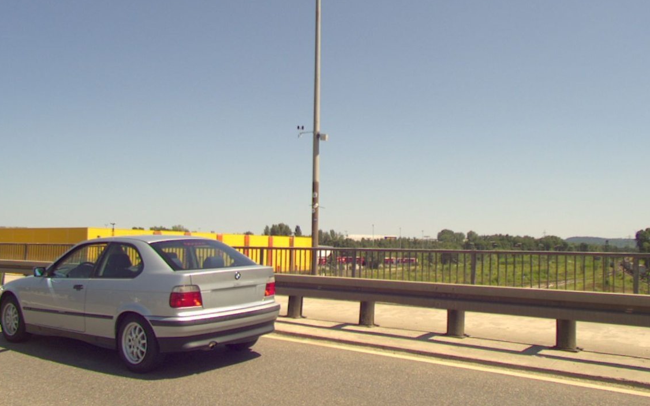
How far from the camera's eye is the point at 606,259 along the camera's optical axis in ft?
28.4

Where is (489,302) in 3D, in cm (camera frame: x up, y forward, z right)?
(-112, 667, 189)

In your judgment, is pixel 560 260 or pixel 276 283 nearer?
pixel 276 283

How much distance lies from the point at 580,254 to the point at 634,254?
707 millimetres

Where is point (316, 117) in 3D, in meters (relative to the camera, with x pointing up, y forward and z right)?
(1.81, 12.57, -0.19)

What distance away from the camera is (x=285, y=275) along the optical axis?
5.70m

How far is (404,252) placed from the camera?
10.7 meters

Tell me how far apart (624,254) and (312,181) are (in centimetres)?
617

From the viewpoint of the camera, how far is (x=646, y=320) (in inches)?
223

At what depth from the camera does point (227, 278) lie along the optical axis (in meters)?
5.18

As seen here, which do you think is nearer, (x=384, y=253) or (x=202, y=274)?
(x=202, y=274)

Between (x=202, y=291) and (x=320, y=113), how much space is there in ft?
25.9

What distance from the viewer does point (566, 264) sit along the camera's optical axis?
8851mm

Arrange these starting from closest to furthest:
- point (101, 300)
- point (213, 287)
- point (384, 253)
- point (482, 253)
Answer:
point (213, 287) < point (101, 300) < point (482, 253) < point (384, 253)

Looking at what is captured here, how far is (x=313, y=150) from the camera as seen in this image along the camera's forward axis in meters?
12.5

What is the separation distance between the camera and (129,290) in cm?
572

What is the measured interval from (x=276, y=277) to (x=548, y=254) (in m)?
5.34

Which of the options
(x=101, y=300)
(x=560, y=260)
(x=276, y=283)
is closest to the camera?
(x=276, y=283)

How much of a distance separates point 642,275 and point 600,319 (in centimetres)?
300

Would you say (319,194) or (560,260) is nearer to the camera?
(560,260)

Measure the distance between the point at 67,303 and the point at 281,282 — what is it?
2.58 meters

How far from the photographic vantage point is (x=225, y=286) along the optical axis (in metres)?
5.09

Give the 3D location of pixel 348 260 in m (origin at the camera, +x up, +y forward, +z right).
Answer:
(-1.12, 11.50, 0.47)
